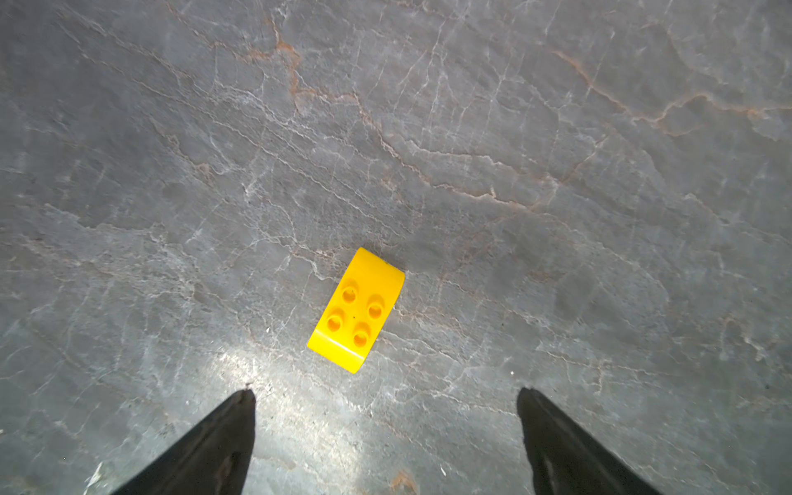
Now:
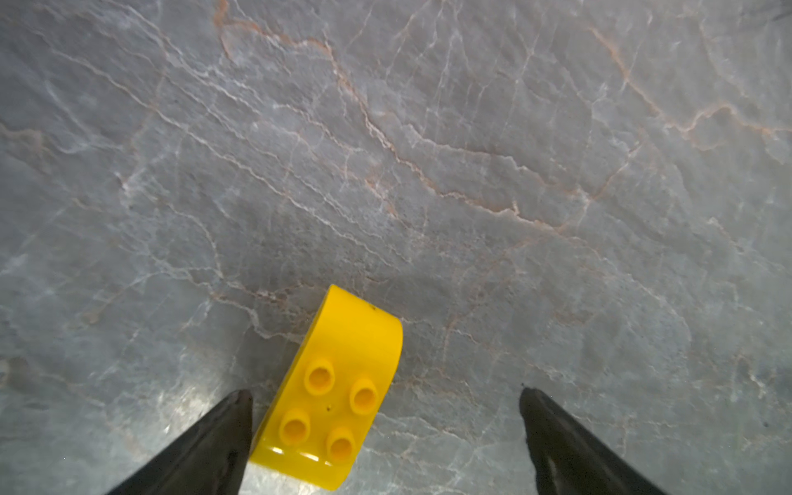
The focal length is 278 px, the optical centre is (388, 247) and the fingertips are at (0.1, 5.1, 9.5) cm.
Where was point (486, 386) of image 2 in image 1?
[472, 323]
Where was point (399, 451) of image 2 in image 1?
[408, 362]
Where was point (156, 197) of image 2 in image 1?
[262, 196]
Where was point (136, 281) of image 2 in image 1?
[252, 243]
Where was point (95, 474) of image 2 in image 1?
[233, 350]
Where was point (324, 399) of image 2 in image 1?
[351, 310]
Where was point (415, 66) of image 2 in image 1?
[413, 100]
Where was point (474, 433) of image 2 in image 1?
[464, 357]
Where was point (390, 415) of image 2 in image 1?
[400, 336]
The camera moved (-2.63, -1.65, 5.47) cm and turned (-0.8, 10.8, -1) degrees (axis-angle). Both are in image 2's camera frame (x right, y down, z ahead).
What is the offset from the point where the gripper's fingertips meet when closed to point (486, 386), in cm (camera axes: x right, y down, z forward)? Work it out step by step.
Match in image 1: (472, 323)
Lens distortion: small
Corrected for the turn = (472, 323) rotated by (0.8, -10.8, 1) degrees = (416, 317)
Disparity in x = 416 - 486 = -70 px
Pixels from centre = 416 - 388 = 28 px
Depth = (focal length × move right - pixels from centre × move ahead) / disparity = (278 × (-2.63) - 28 × 5.47) / (-70) = (-731.14 - 153.16) / (-70) = -884.3 / (-70) = 12.6 cm
Right of the camera ≈ 4.5 cm
Down from the camera ≈ 5.9 cm
From the fingertips = (right, down, depth) - fingertips = (4.5, 5.9, 12.6) - (0.1, 5.1, 9.5) = (4.4, 0.8, 3.1) cm
Between the fingers? no
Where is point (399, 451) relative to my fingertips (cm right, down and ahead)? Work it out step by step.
Match in image 1: (408, 362)
Lens distortion: small
Corrected for the turn = (408, 362) rotated by (0.8, -10.8, 1) degrees = (353, 358)
Disparity in y = 358 - 451 = -93 px
Pixels from centre = 358 - 247 = 111 px
Depth = (focal length × move down - pixels from centre × move ahead) / disparity = (278 × (-1.65) - 111 × 5.47) / (-93) = (-458.7 - 607.17) / (-93) = -1065.87 / (-93) = 11.5 cm
Right of the camera ≈ 0.5 cm
Down from the camera ≈ 7.9 cm
From the fingertips = (right, down, depth) - fingertips = (0.5, 7.9, 11.5) - (0.1, 5.1, 9.5) = (0.4, 2.8, 2.0) cm
Between the fingers? no
